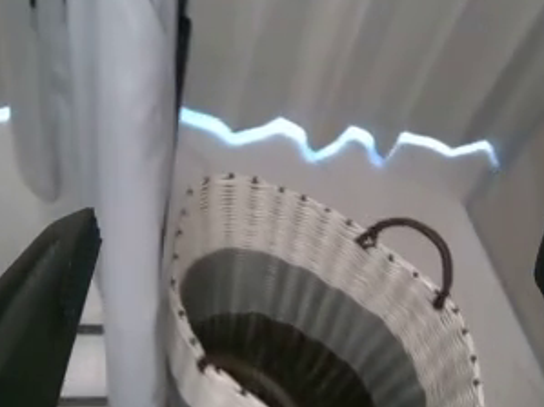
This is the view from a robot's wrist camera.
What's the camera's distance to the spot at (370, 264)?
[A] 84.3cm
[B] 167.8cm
[A]
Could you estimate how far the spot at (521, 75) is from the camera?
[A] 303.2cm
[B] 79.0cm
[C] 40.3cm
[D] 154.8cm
[D]
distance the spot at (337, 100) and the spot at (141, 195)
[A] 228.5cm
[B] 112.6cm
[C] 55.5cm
[B]
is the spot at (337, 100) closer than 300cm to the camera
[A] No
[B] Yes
[B]
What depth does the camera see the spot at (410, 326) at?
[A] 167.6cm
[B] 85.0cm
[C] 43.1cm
[B]
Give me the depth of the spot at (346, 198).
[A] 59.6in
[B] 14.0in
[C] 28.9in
[A]
